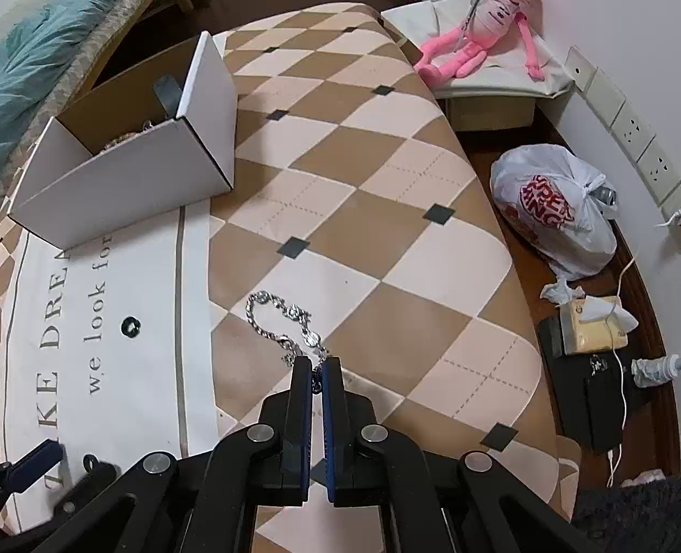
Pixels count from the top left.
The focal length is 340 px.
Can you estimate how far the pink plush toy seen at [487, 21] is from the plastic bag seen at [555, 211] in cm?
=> about 46.0 centimetres
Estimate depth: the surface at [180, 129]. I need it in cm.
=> about 15.1 centimetres
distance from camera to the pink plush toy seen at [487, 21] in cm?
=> about 52.7 centimetres
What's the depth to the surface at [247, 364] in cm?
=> about 16.4 centimetres
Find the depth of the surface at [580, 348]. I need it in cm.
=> about 46.0 centimetres
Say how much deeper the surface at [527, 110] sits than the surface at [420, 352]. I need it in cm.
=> about 45.2 centimetres
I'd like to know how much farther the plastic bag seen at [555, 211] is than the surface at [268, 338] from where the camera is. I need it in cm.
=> about 29.0 centimetres
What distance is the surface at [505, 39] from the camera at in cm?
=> about 56.0 centimetres
